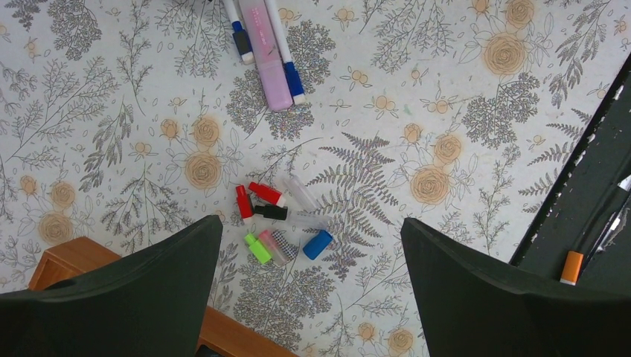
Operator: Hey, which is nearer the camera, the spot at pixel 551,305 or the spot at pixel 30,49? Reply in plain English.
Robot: The spot at pixel 551,305 is closer to the camera.
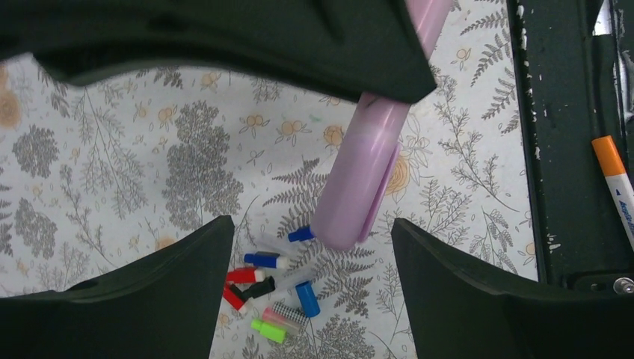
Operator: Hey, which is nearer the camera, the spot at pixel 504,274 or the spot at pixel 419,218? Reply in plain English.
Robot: The spot at pixel 504,274 is closer to the camera.
